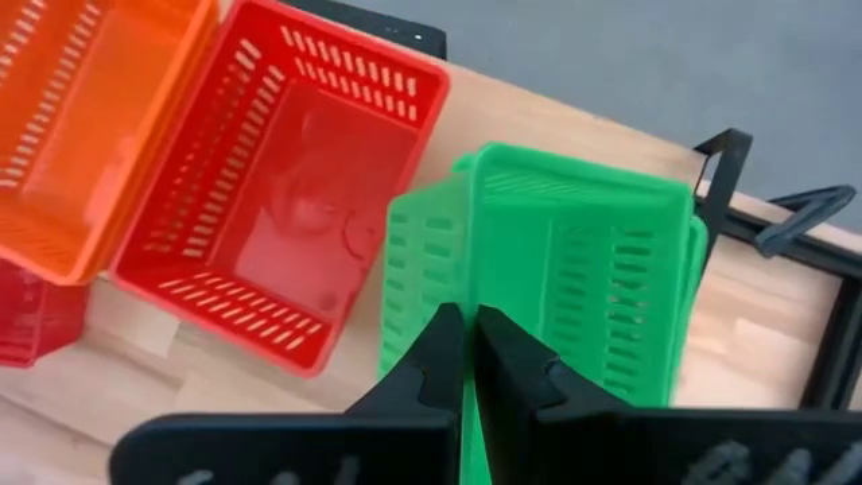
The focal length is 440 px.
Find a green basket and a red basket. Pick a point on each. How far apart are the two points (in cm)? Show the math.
Green basket: pixel (548, 236), depth ≈ 21.3 cm
Red basket: pixel (249, 249), depth ≈ 28.0 cm
Gap across the image ≈ 17.4 cm
Depth gap = 28.0 − 21.3 = 6.7 cm
Total distance = √(gap across the image² + depth gap²) = √(17.4² + 6.7²) = 18.6 cm
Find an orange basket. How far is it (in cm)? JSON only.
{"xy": [100, 55], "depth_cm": 27.0}
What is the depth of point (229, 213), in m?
0.283
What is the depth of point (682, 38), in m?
1.031
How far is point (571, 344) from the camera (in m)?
0.207
